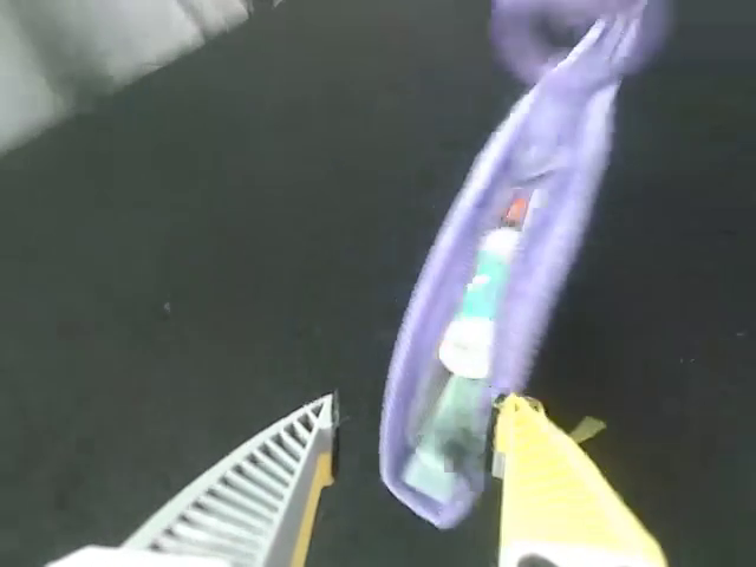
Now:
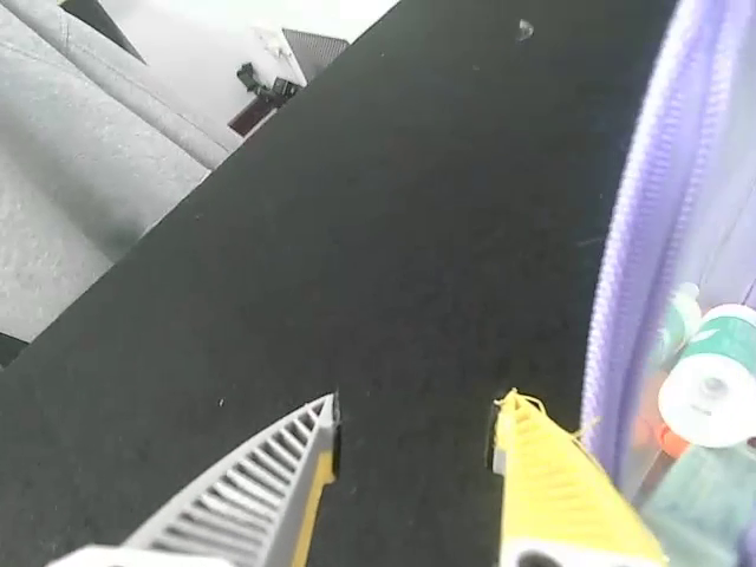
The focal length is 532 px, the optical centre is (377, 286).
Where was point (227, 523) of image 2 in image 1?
on the gripper
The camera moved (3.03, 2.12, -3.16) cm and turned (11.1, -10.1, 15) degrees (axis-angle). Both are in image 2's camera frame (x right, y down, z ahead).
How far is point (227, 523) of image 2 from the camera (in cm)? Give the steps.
Same point in image 1: it moves with the camera, so can't triangulate
Depth ~ 8.4 cm
